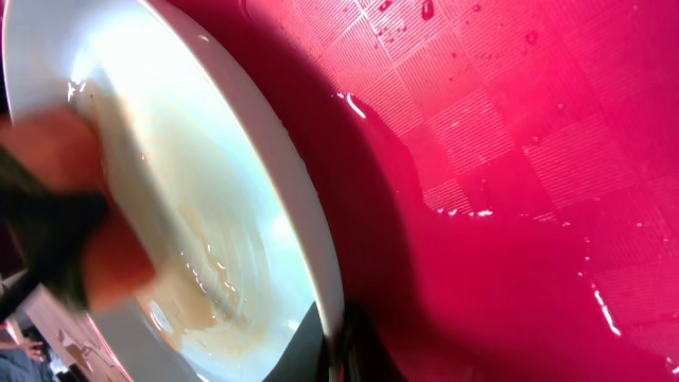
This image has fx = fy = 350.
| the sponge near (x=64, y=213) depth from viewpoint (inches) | 5.6 |
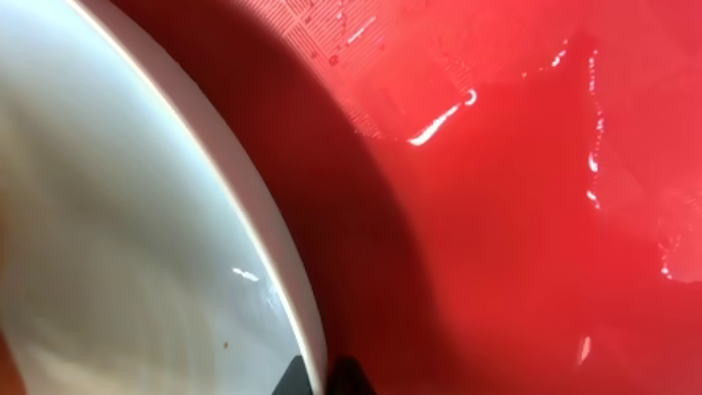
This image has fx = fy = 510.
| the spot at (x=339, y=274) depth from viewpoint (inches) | 3.7 |
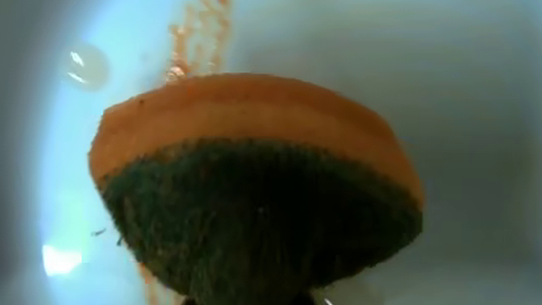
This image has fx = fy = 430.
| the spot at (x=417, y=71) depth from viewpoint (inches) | 3.7 |
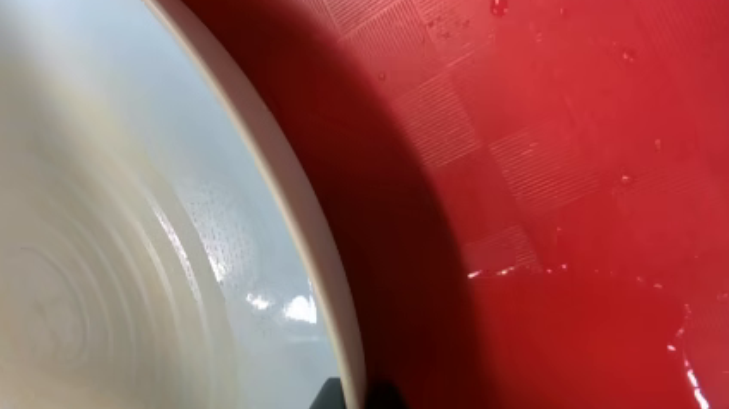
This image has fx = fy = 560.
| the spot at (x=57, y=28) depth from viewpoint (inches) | 4.0 |
